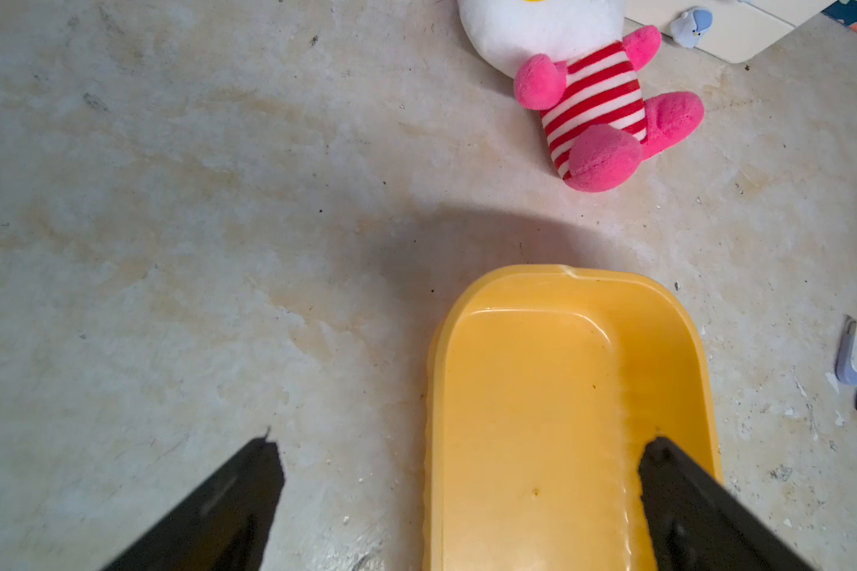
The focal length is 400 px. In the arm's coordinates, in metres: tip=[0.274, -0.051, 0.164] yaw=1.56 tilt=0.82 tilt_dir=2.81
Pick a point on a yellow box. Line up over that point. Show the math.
Yellow box: pixel (563, 366)
Spot straight below the gripper: (388, 400)
Gap right in the picture ≈ 0.115 m
Gap up in the picture ≈ 0.016 m
Picture right, in the arm's axes = (cos(yaw), sin(yaw)) = (cos(1.56), sin(1.56)) = (0.011, 1.000)
Picture up, in the arm's axes = (-sin(yaw), cos(yaw)) = (-1.000, 0.011)
Move = gap right · picture right + gap up · picture up = 0.115 · (0.011, 1.000) + 0.016 · (-1.000, 0.011) = (-0.015, 0.115) m
Target = tip + move = (0.274, -0.051) + (-0.015, 0.115) = (0.259, 0.064) m
Length of the move = √((-0.015)² + 0.115²) = 0.116 m
Already lined up (within 0.02 m)? 0.116 ≥ 0.02, so no
